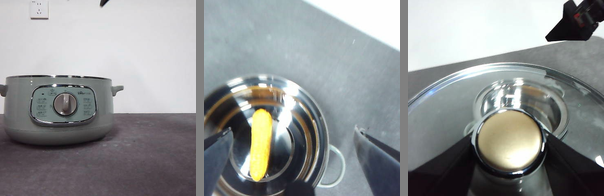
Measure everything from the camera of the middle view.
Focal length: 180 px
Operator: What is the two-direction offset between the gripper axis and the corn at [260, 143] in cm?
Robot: 6.8 centimeters left, 13.6 centimeters down
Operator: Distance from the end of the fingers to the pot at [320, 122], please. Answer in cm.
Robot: ~20.9 centimeters
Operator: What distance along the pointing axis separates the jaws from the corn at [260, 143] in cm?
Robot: ~18.1 centimeters
